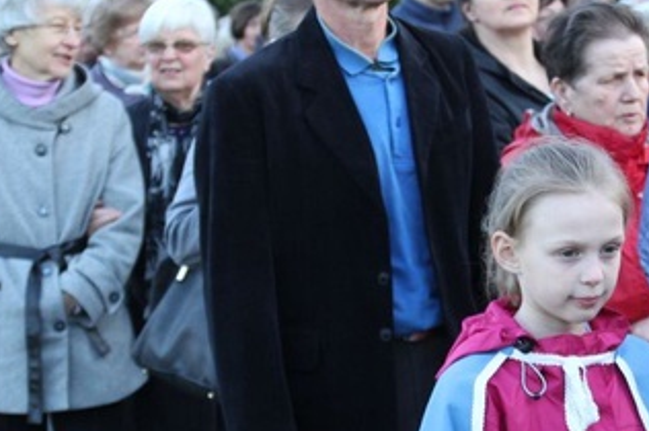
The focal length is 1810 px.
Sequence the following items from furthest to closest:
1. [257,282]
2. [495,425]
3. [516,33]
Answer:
[516,33] > [257,282] > [495,425]

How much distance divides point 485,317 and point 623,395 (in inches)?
11.7

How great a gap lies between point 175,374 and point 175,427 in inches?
39.4

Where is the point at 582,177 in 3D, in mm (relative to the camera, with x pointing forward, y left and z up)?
(3351, -480, 71)

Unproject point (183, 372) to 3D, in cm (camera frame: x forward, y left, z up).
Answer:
(526, 41, -45)

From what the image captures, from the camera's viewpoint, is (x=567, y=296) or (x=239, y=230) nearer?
(x=567, y=296)

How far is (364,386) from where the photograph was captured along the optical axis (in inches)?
158

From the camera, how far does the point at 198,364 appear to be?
17.2 feet

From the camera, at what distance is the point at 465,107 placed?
4.28 m

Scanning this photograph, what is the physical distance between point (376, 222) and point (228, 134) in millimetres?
379

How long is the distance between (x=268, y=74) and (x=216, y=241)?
1.27 feet

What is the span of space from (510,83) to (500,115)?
0.72 ft

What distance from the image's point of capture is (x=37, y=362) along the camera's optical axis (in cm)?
576

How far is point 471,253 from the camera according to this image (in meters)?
4.27

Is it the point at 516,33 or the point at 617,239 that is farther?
the point at 516,33

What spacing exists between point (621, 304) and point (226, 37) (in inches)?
314

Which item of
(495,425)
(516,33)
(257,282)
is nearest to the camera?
(495,425)

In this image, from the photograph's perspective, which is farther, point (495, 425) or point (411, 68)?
point (411, 68)

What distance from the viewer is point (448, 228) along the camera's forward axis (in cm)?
412

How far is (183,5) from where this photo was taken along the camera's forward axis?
6.61m

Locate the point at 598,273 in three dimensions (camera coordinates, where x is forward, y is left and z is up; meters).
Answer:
(3.30, -0.50, -0.11)

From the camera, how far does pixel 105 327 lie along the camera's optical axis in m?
5.91

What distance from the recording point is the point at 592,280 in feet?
10.8
